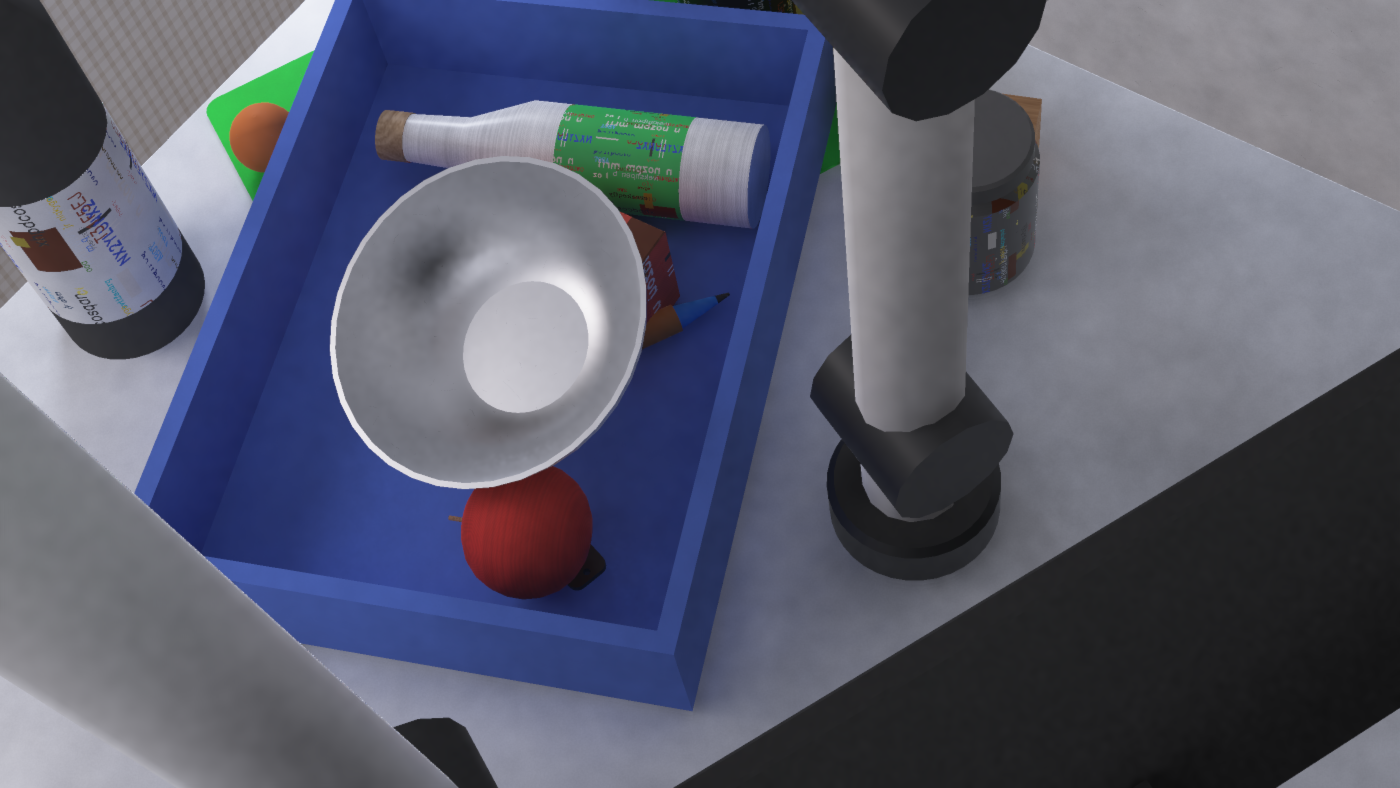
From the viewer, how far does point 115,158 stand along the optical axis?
1033 millimetres

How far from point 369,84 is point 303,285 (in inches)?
5.65

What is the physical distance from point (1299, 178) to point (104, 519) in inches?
32.01

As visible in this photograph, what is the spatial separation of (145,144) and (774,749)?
1349 millimetres

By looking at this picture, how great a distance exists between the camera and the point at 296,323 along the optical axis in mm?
1129

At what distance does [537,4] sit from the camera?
113.7 cm

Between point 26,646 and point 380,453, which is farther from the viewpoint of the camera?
point 380,453

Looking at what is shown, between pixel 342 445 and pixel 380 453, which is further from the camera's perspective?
pixel 342 445

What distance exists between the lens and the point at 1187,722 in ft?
2.074

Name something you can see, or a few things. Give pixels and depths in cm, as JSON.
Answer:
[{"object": "ball", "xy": [257, 134], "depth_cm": 115.8}]

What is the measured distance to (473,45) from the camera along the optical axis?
1.186m

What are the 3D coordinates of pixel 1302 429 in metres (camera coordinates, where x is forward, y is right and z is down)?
(0.481, 0.151, 0.009)

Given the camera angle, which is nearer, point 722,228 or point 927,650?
point 927,650

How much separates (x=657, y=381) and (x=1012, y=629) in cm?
62.0

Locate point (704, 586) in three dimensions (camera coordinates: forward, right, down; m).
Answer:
(0.968, 0.002, 0.097)

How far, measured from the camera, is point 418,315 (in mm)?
1035

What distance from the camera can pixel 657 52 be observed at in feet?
3.777

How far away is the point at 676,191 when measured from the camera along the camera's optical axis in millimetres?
1090
